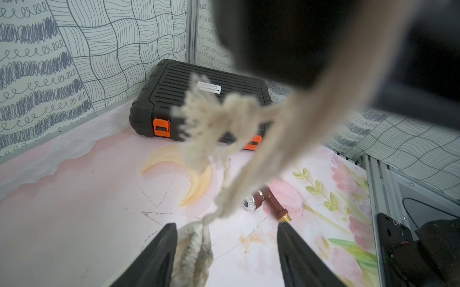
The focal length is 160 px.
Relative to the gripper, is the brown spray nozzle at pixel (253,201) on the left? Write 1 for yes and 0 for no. 0
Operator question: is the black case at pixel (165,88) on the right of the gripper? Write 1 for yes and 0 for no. 0
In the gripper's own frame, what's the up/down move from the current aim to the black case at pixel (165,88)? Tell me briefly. Moving 10 mm up aligns it.
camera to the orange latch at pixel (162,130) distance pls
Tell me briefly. Looks like 384 mm.
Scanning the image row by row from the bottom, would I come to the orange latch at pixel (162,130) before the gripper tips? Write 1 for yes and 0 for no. 0.
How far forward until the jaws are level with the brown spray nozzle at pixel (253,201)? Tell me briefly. Approx. 172 mm.
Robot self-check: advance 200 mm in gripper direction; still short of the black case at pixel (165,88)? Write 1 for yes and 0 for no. 1
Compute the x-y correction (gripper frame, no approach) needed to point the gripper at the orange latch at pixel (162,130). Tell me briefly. Move the gripper 154 mm left and 68 mm down.
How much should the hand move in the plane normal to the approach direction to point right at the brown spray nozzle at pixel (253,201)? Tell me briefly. Go 52 mm right and 160 mm down.
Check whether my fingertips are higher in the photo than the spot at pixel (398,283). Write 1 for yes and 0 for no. 1.
